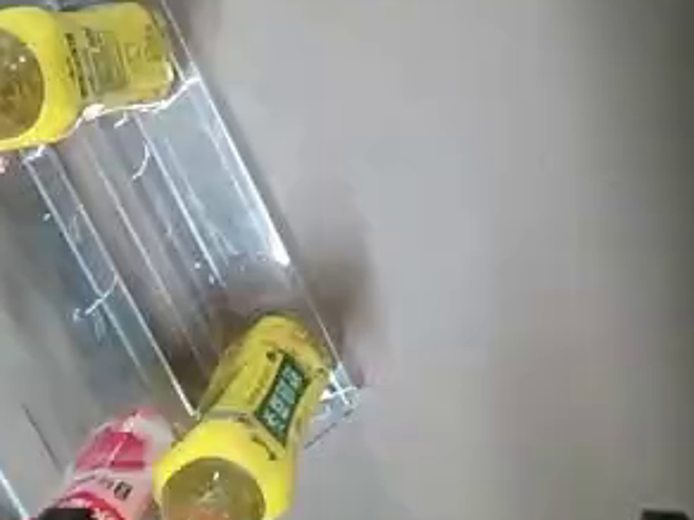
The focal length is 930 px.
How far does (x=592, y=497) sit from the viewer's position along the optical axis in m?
0.629

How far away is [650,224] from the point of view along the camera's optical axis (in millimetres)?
570

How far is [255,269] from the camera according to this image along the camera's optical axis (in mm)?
610

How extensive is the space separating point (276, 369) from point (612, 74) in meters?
0.268

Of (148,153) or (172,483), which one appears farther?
(148,153)

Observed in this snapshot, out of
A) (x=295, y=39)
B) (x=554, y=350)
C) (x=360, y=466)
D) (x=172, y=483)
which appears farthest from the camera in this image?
(x=360, y=466)

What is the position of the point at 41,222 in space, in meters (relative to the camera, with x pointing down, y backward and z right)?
(-0.025, -0.614, -0.197)

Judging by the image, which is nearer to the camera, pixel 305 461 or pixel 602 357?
pixel 602 357

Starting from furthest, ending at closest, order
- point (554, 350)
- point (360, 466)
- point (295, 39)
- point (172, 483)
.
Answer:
point (360, 466) → point (554, 350) → point (295, 39) → point (172, 483)

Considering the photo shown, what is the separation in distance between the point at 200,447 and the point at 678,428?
0.330m

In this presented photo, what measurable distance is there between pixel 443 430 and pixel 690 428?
0.166 m

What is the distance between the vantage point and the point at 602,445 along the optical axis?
24.29 inches

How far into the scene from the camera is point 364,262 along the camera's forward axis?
601mm

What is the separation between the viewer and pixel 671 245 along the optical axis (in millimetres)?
571

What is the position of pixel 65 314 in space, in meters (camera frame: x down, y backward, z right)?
(0.036, -0.631, -0.186)

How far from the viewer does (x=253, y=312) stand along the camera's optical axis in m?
0.619

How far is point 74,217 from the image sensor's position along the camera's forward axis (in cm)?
61.1

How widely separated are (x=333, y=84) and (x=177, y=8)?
0.106 metres

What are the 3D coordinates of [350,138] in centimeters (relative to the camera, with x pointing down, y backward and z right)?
(-7.6, -57.9, 0.3)

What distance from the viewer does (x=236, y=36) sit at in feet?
1.867

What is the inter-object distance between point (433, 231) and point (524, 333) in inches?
3.58

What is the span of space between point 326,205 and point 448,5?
0.146 metres
